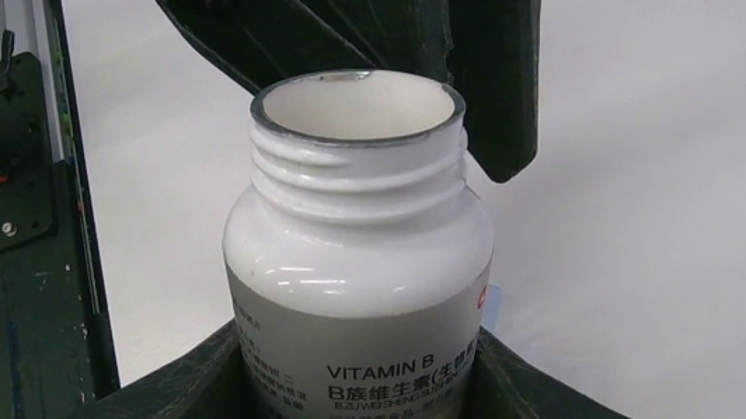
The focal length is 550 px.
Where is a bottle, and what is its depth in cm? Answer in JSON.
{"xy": [361, 293], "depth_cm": 8.5}
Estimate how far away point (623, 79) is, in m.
0.401
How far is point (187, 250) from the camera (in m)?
0.415
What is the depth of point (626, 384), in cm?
33.1
